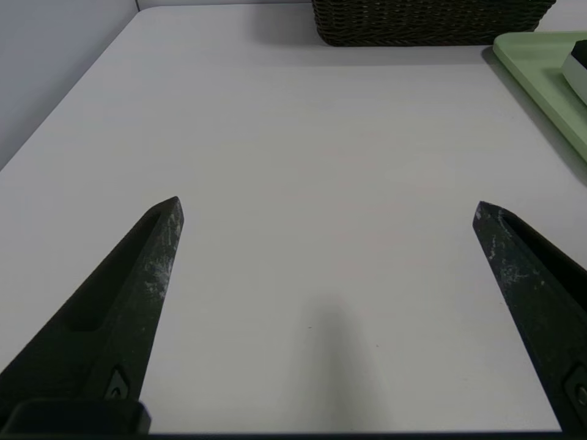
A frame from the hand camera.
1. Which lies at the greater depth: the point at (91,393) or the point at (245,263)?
The point at (245,263) is farther.
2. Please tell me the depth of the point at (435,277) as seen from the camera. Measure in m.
I'd estimate 0.210 m.
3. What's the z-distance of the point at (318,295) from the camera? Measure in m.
Maybe 0.204 m.
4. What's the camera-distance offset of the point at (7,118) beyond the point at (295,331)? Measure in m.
0.126 m.
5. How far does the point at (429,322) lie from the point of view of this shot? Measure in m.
It's about 0.191 m away.
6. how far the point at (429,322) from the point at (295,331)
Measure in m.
Best guess: 0.066 m.
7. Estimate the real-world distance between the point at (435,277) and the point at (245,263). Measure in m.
Roughly 0.103 m.
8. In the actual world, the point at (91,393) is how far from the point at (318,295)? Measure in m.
Approximately 0.148 m.
